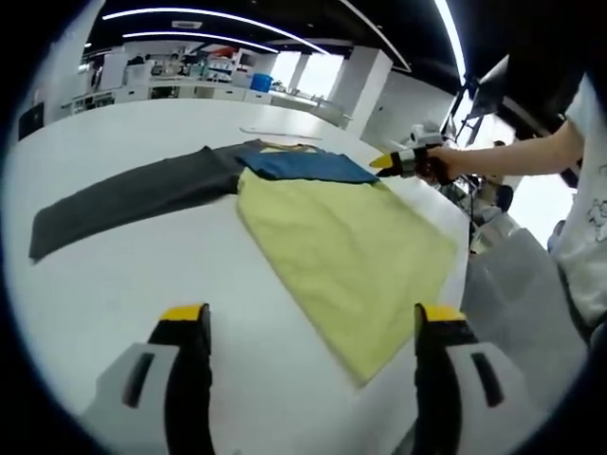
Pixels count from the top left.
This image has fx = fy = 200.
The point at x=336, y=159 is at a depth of 476 millimetres.
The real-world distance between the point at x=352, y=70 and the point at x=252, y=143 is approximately 4798 millimetres.
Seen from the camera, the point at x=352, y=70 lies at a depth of 3609 millimetres.
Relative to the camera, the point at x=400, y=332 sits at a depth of 161 millimetres.
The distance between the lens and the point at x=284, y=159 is 362 millimetres.
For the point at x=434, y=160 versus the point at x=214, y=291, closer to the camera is the point at x=214, y=291.
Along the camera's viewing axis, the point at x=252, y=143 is 384 millimetres out.
